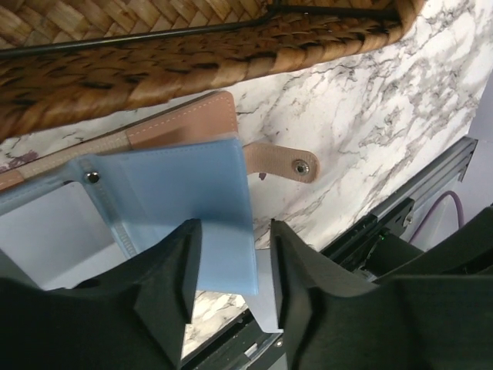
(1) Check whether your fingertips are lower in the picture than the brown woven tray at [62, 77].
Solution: Yes
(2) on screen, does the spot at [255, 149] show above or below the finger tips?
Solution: Above
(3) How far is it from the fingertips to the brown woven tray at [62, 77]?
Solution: Approximately 9.9 cm
